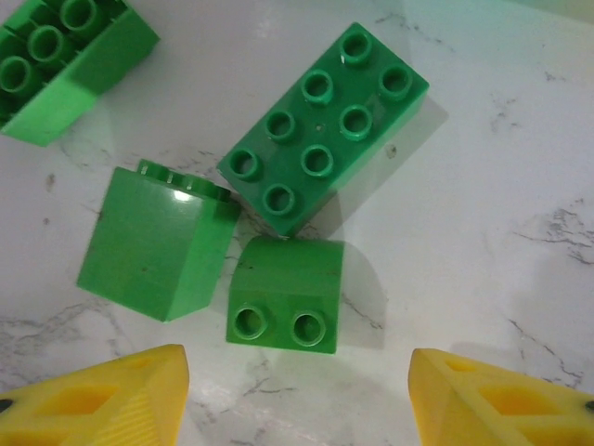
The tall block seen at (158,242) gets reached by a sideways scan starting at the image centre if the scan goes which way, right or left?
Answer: left
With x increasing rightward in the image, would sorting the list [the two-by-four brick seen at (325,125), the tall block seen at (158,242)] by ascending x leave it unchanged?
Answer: no
